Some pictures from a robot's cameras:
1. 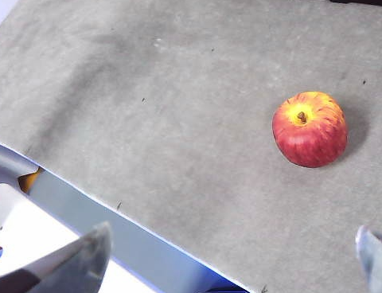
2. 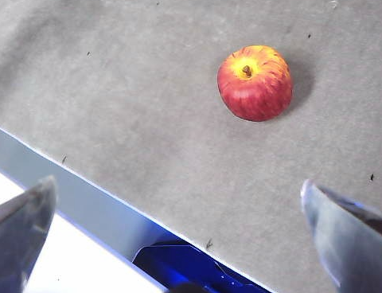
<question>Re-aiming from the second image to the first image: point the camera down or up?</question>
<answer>up</answer>
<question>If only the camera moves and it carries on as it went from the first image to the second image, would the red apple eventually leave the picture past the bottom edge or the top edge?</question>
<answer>the top edge</answer>
